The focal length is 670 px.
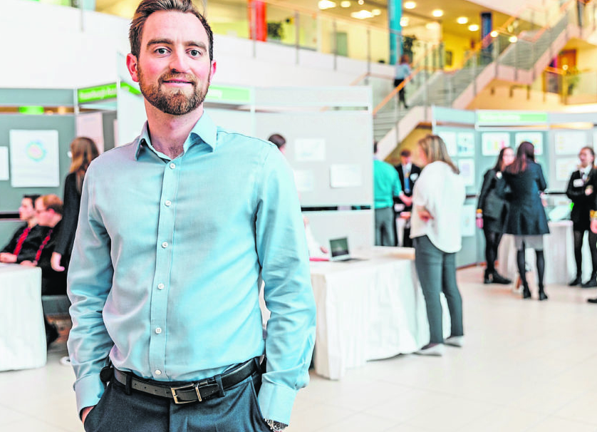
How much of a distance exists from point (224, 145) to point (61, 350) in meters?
4.34

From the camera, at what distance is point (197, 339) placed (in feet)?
4.68

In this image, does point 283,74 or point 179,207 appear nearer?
point 179,207

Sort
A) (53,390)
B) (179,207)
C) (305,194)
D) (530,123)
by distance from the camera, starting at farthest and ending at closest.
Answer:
(530,123), (305,194), (53,390), (179,207)

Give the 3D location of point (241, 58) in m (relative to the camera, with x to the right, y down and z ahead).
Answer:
(-0.95, -2.61, 11.12)

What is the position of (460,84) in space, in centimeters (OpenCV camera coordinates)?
(331, -268, 1360)

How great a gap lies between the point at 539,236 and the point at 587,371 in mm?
2507

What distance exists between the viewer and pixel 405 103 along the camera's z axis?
12.6 meters

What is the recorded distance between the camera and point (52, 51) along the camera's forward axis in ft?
27.9

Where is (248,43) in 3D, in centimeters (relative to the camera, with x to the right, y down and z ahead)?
(-84, -294, 1136)

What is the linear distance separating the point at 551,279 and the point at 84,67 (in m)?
6.50

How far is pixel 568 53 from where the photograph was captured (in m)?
22.5

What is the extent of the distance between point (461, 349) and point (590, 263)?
3.88m

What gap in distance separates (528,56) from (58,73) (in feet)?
38.2

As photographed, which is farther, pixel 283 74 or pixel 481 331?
pixel 283 74

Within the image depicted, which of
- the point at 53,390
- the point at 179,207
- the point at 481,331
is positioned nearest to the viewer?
the point at 179,207

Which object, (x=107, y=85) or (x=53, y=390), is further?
(x=107, y=85)

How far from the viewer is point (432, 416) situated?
3691 millimetres

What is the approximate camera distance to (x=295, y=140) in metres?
7.11

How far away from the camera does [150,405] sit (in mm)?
1459

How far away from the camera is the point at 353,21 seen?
13896 mm

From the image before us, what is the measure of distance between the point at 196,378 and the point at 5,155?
5419mm

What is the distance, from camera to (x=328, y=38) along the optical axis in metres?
13.0
